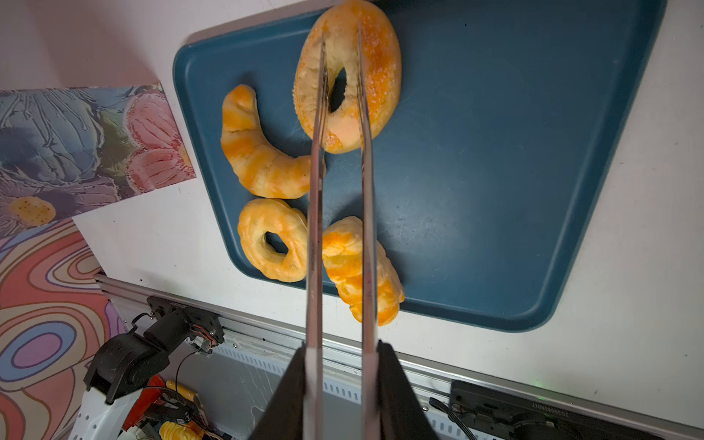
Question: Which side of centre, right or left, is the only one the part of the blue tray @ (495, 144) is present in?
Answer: right

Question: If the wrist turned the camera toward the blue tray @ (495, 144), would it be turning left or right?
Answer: right

